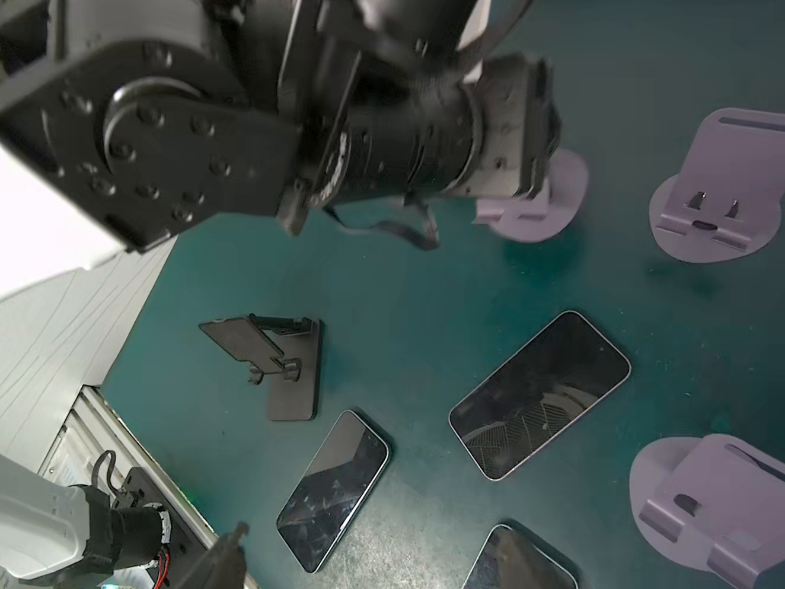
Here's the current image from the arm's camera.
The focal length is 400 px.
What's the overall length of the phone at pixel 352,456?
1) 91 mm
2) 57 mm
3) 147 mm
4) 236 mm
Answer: 3
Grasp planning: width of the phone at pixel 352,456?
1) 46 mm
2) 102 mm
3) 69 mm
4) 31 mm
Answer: 3
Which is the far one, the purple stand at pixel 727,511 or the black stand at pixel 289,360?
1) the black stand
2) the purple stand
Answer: 1
